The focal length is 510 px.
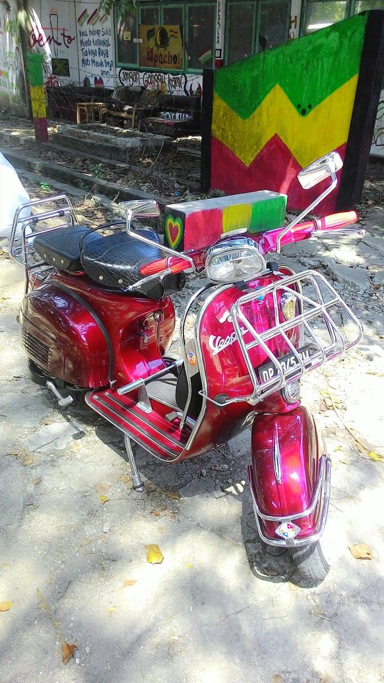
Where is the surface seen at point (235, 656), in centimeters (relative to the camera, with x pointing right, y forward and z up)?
(15, 180, -112)

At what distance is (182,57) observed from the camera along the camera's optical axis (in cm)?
1216

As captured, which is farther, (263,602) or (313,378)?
(313,378)

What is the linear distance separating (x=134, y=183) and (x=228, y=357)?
19.7 ft

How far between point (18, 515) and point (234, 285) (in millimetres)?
1454

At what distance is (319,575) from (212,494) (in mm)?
669

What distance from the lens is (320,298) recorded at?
202 cm

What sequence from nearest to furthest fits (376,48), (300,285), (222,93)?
(300,285) < (376,48) < (222,93)

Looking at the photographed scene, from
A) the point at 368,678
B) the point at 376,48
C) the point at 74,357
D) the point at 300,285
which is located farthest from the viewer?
the point at 376,48

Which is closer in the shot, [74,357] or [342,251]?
[74,357]

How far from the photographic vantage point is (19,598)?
6.47 ft

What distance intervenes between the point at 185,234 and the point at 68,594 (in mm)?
1468

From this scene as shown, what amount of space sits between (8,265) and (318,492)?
13.2 ft

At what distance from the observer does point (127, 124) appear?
11.1 metres

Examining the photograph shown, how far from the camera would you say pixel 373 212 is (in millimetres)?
6785

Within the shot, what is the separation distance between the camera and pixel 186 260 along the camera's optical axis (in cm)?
187

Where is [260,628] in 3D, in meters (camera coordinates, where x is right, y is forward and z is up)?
(0.25, 1.89, -1.07)

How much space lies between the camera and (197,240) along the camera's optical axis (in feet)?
6.12

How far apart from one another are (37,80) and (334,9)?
5452 millimetres

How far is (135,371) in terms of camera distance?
2691 millimetres

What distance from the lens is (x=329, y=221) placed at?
2.11 m

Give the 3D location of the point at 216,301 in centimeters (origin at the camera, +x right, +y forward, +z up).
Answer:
(9, 192, 15)
